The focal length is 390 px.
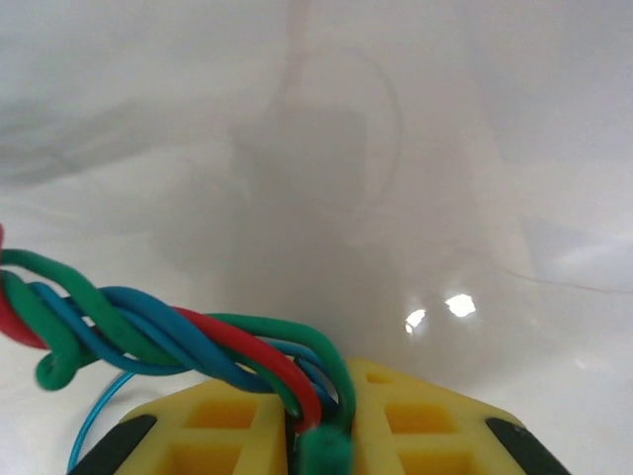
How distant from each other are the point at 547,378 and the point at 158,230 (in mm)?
102

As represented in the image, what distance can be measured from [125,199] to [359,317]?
6.0 centimetres

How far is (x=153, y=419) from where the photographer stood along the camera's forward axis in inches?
2.50

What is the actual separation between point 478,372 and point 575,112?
2.56 inches

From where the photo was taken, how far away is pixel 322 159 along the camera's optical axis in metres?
0.09

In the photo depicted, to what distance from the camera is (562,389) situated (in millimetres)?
99

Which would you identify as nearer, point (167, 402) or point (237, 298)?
point (167, 402)

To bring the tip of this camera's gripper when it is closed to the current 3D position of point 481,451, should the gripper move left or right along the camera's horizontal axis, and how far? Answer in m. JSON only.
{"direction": "right", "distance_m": 0.023}

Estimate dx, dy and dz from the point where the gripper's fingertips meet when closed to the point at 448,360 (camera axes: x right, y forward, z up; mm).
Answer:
(32, 2, 3)

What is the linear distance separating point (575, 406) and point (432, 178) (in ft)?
0.24

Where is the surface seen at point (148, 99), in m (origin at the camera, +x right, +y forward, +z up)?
(-0.035, 0.081, 0.029)

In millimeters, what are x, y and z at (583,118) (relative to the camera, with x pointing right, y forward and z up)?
(60, 86, 27)

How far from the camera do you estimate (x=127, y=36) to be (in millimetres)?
79

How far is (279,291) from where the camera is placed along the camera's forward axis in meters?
0.09

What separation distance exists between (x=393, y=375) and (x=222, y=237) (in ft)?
0.16

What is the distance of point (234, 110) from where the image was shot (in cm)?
8.2

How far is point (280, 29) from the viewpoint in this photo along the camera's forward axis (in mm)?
80

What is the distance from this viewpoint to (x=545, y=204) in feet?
0.29

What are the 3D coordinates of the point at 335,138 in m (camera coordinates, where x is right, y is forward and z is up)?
(0.005, 0.084, 0.022)

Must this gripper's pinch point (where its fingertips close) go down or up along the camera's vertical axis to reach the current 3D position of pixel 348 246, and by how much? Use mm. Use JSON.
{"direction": "up", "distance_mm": 31}

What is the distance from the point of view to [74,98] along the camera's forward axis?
80 mm

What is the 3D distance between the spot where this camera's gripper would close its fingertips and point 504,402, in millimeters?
49
